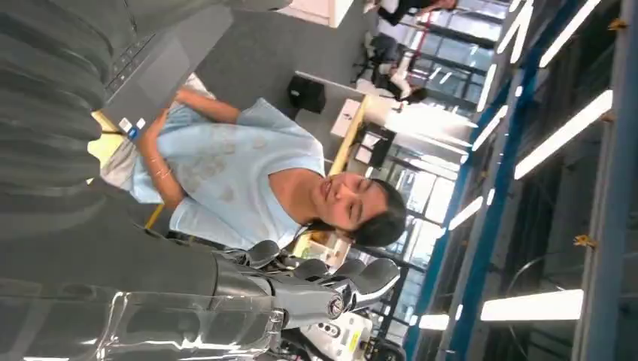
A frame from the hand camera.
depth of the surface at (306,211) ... 86 cm
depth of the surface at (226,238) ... 87 cm
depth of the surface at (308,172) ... 89 cm
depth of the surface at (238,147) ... 91 cm
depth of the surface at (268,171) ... 89 cm
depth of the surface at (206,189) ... 89 cm
